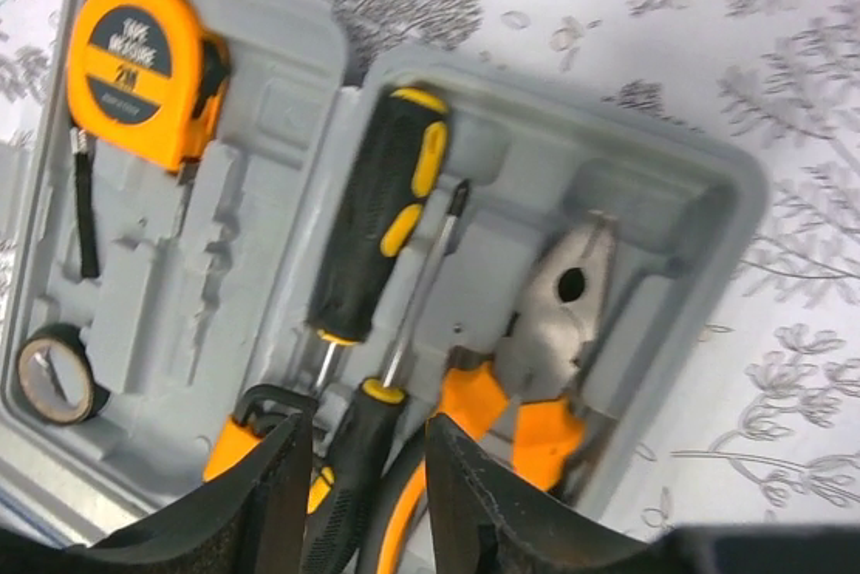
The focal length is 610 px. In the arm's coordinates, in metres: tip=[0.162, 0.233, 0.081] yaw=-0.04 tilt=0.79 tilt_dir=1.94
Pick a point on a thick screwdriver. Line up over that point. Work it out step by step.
Thick screwdriver: at (401, 157)
Where the gripper would land: (440, 376)
Error right in the image: about -0.009 m
Error up in the image: about 0.071 m
Image right, in the arm's axes = (cos(yaw), sin(yaw)) = (cos(-0.04), sin(-0.04)) = (0.999, -0.040)
Image up, in the arm's axes = (-sin(yaw), cos(yaw)) = (0.040, 0.999)
Move = error right * image right + error up * image up = -0.009 * (0.999, -0.040) + 0.071 * (0.040, 0.999) = (-0.006, 0.071) m
Target = tip + move = (0.162, 0.233) + (-0.006, 0.071) = (0.156, 0.304) m
Distance to move = sqrt((-0.006)^2 + 0.071^2) = 0.071 m
Lined up to begin with (within 0.02 m)? 0.071 >= 0.02, so no
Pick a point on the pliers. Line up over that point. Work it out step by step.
Pliers: at (531, 370)
Where the gripper would land: (440, 376)
Error right in the image: about 0.032 m
Error up in the image: about 0.006 m
Image right, in the arm's axes = (cos(yaw), sin(yaw)) = (cos(-0.04), sin(-0.04)) = (0.999, -0.040)
Image up, in the arm's axes = (-sin(yaw), cos(yaw)) = (0.040, 0.999)
Move = error right * image right + error up * image up = 0.032 * (0.999, -0.040) + 0.006 * (0.040, 0.999) = (0.032, 0.005) m
Target = tip + move = (0.162, 0.233) + (0.032, 0.005) = (0.194, 0.238) m
Distance to move = sqrt(0.032^2 + 0.005^2) = 0.032 m
Lined up to begin with (within 0.02 m)? 0.032 >= 0.02, so no
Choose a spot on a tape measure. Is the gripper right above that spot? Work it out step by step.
Tape measure: at (146, 76)
Where the gripper would land: (440, 376)
Error right in the image: about -0.104 m
Error up in the image: about 0.104 m
Image right, in the arm's axes = (cos(yaw), sin(yaw)) = (cos(-0.04), sin(-0.04)) = (0.999, -0.040)
Image up, in the arm's axes = (-sin(yaw), cos(yaw)) = (0.040, 0.999)
Move = error right * image right + error up * image up = -0.104 * (0.999, -0.040) + 0.104 * (0.040, 0.999) = (-0.100, 0.108) m
Target = tip + move = (0.162, 0.233) + (-0.100, 0.108) = (0.062, 0.341) m
Distance to move = sqrt((-0.100)^2 + 0.108^2) = 0.147 m
Lined up (within 0.02 m)? 0.147 >= 0.02, so no
